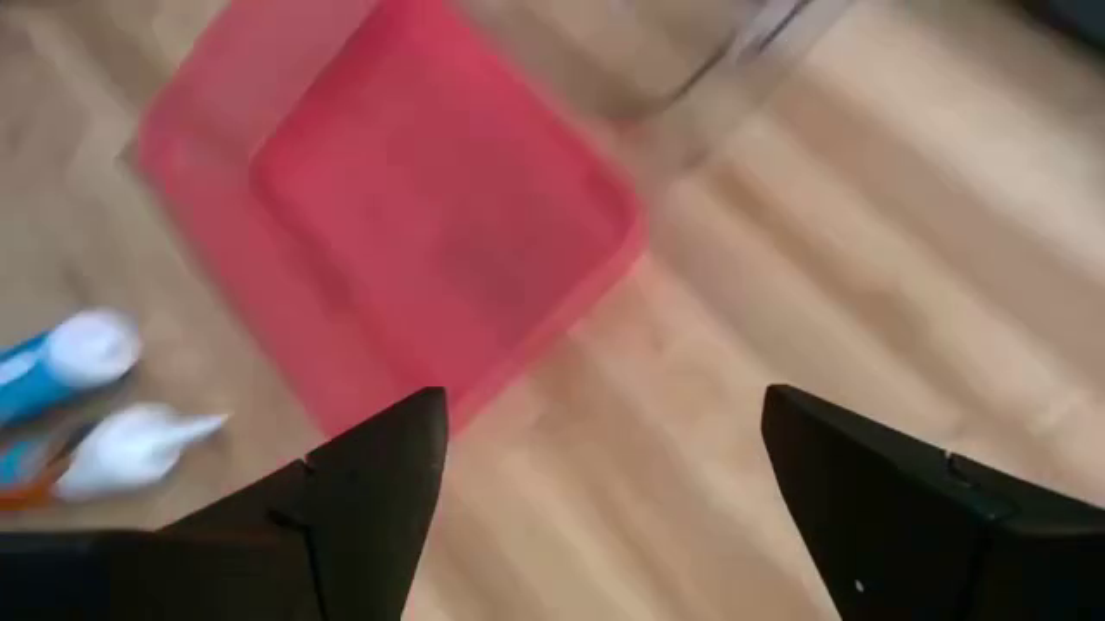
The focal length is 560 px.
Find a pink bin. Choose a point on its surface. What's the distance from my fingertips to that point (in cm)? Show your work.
Where the fingertips would meet: pixel (617, 405), depth ≈ 10.9 cm
Pink bin: pixel (411, 226), depth ≈ 33.7 cm
Forward = object depth − fingertip depth = 33.7 − 10.9 = 22.8 cm
Right of the fingertips ≈ -10.1 cm
Down from the fingertips ≈ -6.8 cm
Total distance = √(forward² + right² + down²) = √(22.8² + (-10.1)² + (-6.8)²) = 25.8 cm
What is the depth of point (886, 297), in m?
0.257
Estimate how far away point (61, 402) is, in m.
0.420
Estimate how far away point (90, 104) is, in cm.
43.3
